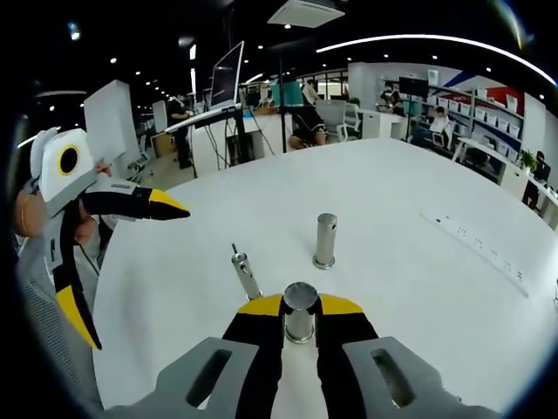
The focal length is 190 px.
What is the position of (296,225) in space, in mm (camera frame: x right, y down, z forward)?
(8, 19, 272)

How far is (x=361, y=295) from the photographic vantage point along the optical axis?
0.169 metres

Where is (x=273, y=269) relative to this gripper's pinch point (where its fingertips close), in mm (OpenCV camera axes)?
(-24, 4, 82)

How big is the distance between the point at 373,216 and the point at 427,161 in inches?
19.47

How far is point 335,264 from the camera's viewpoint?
20.9 centimetres

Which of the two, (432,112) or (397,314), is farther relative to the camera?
(432,112)

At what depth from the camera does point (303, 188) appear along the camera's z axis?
37.0 cm

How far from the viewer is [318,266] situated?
0.203 metres

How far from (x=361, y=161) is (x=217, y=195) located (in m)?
0.398

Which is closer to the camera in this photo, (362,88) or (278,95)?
(278,95)

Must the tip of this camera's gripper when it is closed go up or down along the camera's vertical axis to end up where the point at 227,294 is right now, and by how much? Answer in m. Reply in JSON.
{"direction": "down", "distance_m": 0.027}

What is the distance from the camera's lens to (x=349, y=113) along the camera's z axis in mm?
3186

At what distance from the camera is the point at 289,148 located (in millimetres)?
2102

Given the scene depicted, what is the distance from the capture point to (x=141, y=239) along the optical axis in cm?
25.6

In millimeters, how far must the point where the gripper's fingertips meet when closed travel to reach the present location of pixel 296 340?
48

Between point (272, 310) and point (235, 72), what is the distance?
0.658 meters

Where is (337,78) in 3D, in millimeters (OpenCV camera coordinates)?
(1449, -4099, 4444)

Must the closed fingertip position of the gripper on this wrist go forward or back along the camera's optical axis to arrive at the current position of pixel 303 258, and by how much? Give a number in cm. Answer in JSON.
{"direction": "forward", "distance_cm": 9.4}

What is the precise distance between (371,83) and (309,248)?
6021 mm

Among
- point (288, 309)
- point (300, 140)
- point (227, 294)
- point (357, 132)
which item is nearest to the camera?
point (288, 309)

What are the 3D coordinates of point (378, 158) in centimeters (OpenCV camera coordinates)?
(28.0, -17.3, 52.3)

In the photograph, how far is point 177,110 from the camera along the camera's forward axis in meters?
2.466

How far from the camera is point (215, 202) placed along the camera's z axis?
0.345 meters

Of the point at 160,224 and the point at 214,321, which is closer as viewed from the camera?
the point at 214,321

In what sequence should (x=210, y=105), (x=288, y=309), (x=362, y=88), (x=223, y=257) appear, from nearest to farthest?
(x=288, y=309), (x=223, y=257), (x=210, y=105), (x=362, y=88)

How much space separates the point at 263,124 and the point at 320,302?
2.091 meters

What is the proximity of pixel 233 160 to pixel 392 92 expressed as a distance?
3.903 meters
